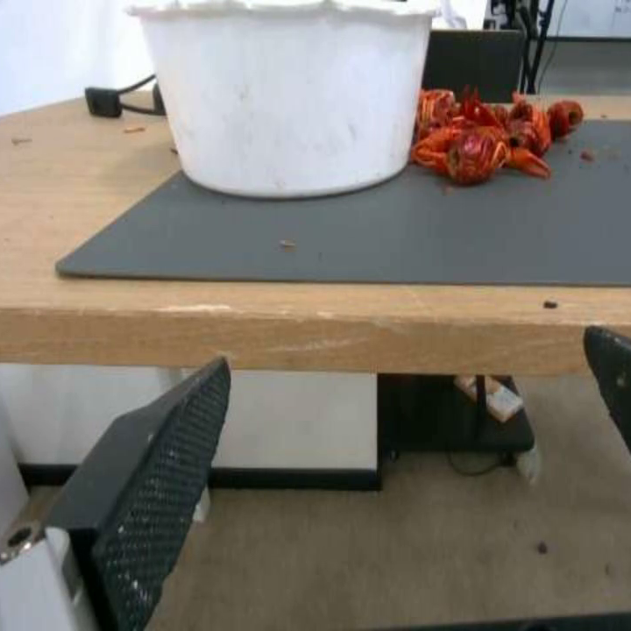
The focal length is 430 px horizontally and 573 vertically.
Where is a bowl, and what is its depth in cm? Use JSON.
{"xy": [290, 95], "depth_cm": 25.1}
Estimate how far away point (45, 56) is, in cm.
73.2
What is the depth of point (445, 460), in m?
1.210
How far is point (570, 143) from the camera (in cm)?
43.2
